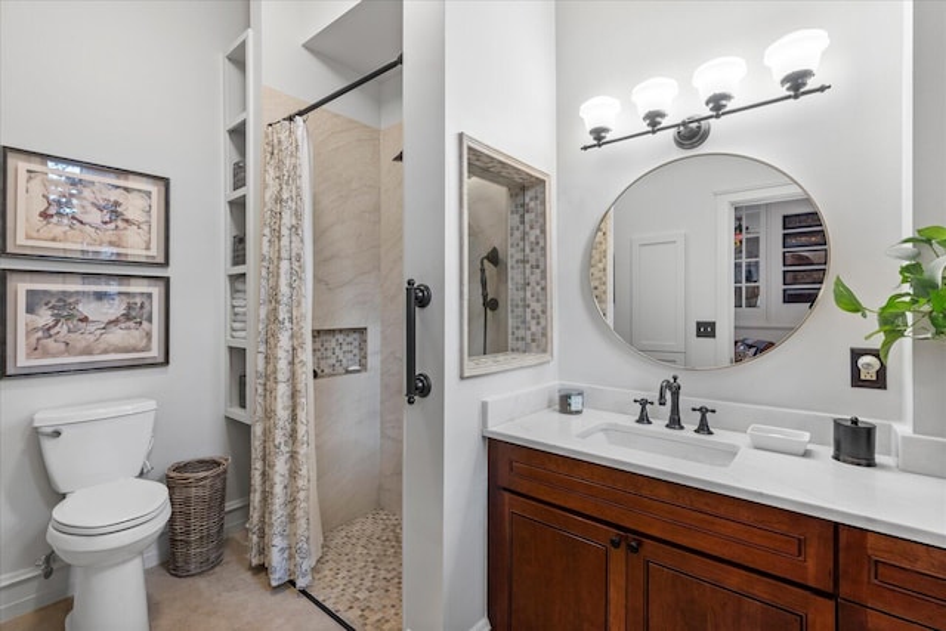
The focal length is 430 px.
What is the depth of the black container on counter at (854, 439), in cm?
123.6
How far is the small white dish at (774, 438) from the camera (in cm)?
136.1
